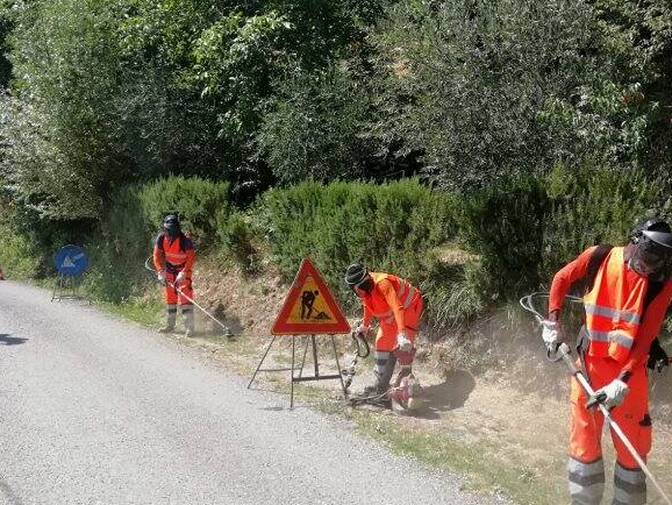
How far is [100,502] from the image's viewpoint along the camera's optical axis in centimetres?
537

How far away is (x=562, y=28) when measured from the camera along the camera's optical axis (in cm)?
940

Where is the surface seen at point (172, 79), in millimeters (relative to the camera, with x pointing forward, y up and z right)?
(17674, 4054, -3835)

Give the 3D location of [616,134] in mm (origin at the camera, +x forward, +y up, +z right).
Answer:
(9275, 1475, 3514)

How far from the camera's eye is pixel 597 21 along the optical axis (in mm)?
10645

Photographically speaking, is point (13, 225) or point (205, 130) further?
point (13, 225)

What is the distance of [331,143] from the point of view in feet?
45.6

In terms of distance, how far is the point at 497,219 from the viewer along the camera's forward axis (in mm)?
8297

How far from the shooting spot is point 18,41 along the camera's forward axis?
2106 cm

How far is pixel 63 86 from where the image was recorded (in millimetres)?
18515

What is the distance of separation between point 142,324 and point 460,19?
7988mm

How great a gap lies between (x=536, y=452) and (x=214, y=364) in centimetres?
506

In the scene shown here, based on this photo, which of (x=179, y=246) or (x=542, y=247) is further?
(x=179, y=246)

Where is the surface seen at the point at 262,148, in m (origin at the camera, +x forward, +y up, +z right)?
(14.63, 2.03, -1.44)

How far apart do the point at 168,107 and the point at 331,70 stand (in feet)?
15.8

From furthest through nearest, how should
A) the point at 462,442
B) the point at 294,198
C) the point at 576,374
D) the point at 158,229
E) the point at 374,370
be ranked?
the point at 158,229, the point at 294,198, the point at 374,370, the point at 462,442, the point at 576,374

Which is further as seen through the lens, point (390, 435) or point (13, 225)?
point (13, 225)

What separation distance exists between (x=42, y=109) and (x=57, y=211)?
9.39ft

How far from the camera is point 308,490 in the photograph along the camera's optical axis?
5.59 meters

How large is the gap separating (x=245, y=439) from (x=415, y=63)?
6.27 meters

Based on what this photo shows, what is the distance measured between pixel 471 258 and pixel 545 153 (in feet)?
5.98

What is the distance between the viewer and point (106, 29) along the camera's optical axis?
18.8 meters

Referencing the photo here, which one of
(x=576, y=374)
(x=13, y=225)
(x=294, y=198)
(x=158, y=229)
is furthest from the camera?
(x=13, y=225)
